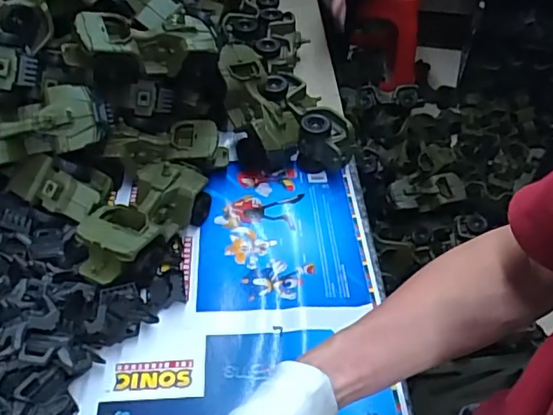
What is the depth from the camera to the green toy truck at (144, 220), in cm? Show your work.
Edge pixels: (78, 272), (207, 179)
Real size across the line of sight ≈ 19.1 cm
Size in the image = √((207 - 78)² + (272 - 179)²) = 159 px
Focal length ≈ 550 px
Depth = focal length · real size / size in the image = 550 · 19.1 / 159 = 66.1 cm
